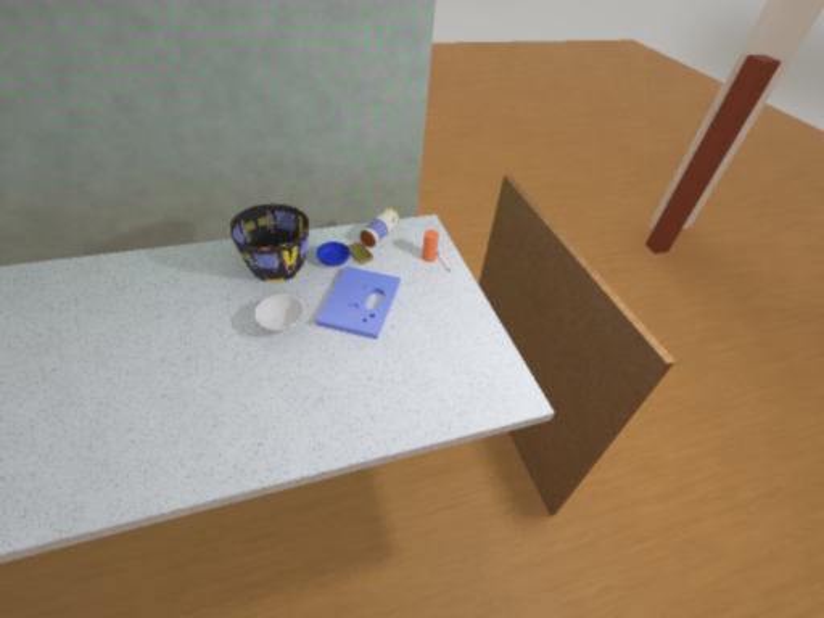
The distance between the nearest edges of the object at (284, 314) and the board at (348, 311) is 3 centimetres.
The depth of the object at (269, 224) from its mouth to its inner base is 12 centimetres.
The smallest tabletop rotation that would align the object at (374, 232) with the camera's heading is 24 deg.
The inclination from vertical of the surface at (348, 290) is 90 deg.
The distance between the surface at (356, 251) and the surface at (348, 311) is 23 centimetres.
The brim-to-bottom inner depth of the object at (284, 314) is 3 centimetres.
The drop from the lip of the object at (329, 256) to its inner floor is 2 centimetres.
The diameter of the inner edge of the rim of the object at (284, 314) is 10 centimetres.
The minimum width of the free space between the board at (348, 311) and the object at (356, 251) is 3 centimetres.
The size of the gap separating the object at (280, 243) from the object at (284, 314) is 7 centimetres.
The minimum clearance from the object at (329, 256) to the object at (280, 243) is 3 centimetres.
